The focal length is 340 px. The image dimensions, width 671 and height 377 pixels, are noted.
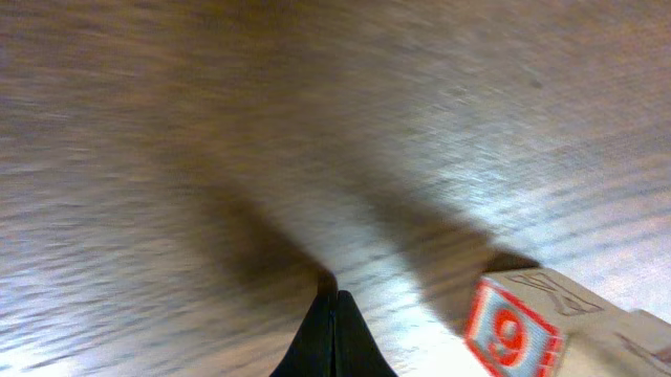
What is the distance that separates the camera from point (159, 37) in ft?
0.211

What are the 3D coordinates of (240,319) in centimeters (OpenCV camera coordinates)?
(-2.5, 3.5, 9.0)

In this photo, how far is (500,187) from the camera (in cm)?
10.4

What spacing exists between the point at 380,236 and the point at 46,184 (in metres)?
0.076

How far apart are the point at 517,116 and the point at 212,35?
0.083m

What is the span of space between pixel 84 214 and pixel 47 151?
0.046 feet

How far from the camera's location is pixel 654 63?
108mm

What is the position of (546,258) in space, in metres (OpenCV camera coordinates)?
(0.076, 0.025, 0.122)

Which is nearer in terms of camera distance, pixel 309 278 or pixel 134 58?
pixel 134 58

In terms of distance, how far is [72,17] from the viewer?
59 mm

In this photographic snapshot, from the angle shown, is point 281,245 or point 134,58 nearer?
point 134,58

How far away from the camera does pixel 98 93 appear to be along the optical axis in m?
0.064

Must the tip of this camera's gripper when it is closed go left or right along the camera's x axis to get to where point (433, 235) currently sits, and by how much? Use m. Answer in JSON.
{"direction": "right", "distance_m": 0.030}

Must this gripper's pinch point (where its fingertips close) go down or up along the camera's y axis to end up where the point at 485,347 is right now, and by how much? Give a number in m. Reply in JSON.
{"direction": "down", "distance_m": 0.018}

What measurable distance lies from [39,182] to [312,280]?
6.4 centimetres

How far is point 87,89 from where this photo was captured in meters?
0.063

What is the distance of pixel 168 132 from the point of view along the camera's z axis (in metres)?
0.070

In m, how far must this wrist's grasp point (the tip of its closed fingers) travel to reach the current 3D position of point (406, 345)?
0.035

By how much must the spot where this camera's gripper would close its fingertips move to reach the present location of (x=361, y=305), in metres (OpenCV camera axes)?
(0.008, 0.001, 0.006)

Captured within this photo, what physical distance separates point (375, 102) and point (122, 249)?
67mm

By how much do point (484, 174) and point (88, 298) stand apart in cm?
10.6

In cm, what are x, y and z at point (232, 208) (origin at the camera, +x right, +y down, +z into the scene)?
(-2.4, 0.5, 7.9)

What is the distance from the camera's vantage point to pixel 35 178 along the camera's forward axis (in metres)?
0.065

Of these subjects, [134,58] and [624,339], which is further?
[624,339]

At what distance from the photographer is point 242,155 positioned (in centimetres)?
7.6
